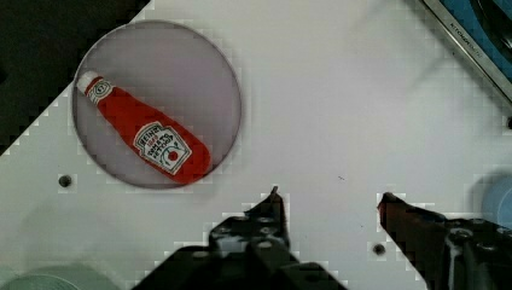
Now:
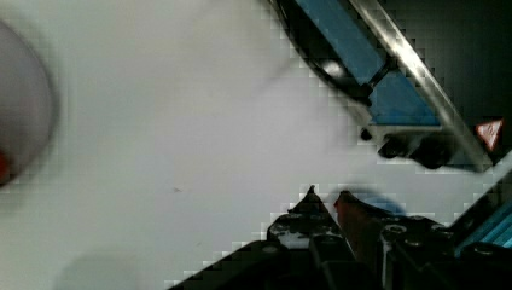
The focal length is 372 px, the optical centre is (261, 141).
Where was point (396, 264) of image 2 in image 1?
on the gripper
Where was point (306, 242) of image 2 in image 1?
on the gripper
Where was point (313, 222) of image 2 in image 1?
on the gripper
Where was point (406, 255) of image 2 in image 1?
on the gripper
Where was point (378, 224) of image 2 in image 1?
on the gripper
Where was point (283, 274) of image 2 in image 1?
on the gripper
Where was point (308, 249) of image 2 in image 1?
on the gripper
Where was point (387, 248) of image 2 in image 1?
on the gripper
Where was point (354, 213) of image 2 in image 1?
on the gripper
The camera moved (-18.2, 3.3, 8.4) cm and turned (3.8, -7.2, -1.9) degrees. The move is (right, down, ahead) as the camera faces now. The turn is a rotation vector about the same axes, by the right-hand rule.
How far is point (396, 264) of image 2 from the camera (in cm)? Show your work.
Match in image 1: it moves with the camera, so can't triangulate
Depth ≈ 11.4 cm
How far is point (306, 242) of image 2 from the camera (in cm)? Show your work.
Match in image 1: it moves with the camera, so can't triangulate
Depth ≈ 11.2 cm
